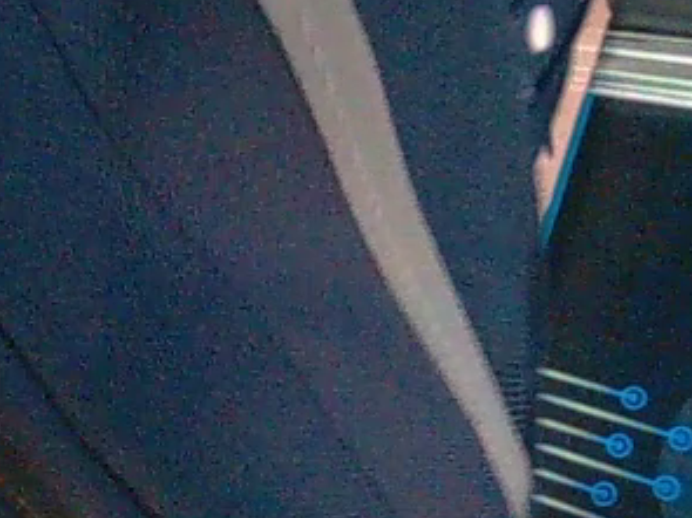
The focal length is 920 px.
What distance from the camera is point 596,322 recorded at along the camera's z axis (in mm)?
715

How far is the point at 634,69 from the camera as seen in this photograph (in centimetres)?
73.8

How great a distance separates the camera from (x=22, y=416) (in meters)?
0.085

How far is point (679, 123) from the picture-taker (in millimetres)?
737

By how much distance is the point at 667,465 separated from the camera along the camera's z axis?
66.2cm

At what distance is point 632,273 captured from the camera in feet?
2.347

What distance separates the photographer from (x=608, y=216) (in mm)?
737

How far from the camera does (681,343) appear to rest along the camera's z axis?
68.5 cm
